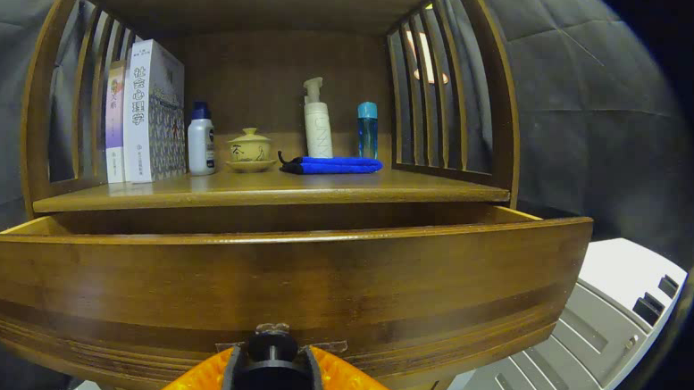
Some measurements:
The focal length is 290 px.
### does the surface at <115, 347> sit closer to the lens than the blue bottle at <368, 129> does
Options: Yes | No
Yes

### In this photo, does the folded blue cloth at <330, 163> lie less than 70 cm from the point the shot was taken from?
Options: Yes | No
Yes

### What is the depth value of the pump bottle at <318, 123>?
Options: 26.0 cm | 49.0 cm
49.0 cm

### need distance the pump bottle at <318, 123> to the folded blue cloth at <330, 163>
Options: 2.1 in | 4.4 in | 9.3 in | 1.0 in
4.4 in

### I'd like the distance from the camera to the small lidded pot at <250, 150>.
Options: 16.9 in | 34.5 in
16.9 in

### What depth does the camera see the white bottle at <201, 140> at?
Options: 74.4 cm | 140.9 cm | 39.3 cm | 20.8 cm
39.3 cm

